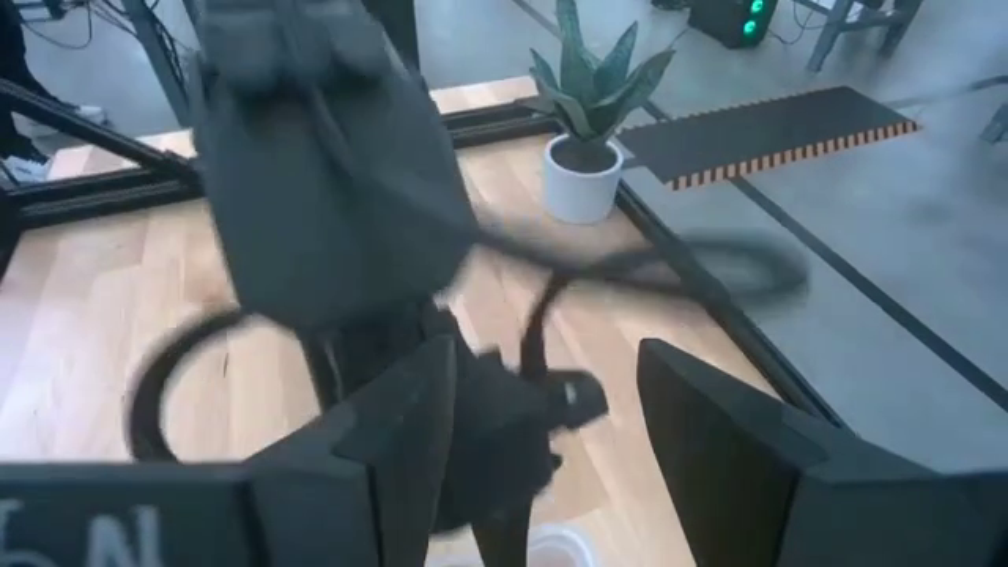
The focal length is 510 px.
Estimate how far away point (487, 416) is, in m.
0.158
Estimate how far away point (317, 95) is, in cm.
12.5
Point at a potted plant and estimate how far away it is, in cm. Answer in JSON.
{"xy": [596, 92], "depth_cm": 54.3}
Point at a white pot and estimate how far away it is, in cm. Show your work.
Pixel: (578, 191)
Endpoints: (544, 174), (615, 187)
Size in the image = √((615 - 544)² + (187 - 174)²) = 72 px
True size ≈ 8.8 cm
Depth = focal length × true size / size in the image = 510 × 8.8 / 72 = 62.3 cm
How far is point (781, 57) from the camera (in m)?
3.193
